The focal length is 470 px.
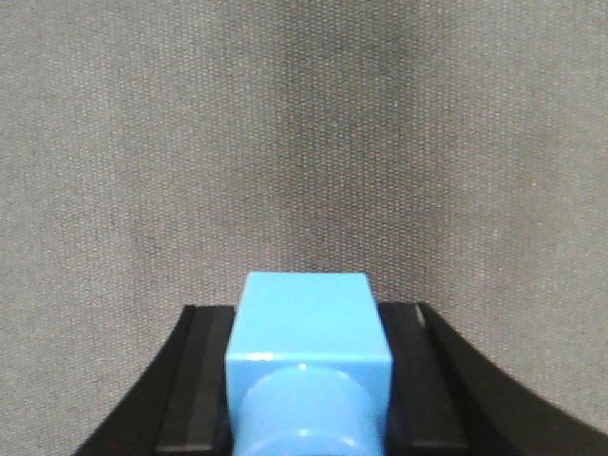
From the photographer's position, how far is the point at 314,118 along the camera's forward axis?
0.632ft

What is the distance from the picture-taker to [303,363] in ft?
0.274

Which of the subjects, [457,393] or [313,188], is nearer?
[457,393]

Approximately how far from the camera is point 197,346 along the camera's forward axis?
96mm

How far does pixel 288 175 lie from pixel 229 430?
0.128m

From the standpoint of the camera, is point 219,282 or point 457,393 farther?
point 219,282

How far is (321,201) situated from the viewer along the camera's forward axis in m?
0.197

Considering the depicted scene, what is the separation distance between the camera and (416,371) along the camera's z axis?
3.44 inches

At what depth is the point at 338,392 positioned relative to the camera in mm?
80

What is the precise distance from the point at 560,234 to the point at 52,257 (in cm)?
21.3

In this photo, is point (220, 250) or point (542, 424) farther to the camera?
point (220, 250)

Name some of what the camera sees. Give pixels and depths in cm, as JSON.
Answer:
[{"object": "blue block", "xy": [304, 304], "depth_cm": 10.1}]

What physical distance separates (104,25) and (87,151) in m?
0.052

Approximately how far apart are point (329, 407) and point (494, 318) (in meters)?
0.142

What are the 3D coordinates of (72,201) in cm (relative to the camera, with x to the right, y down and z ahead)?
(-9.8, -0.6, 20.3)

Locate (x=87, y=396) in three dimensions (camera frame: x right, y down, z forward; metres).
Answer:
(-0.096, 0.082, 0.214)

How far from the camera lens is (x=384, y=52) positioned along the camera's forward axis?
18.8 centimetres

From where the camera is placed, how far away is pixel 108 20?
19.3 cm
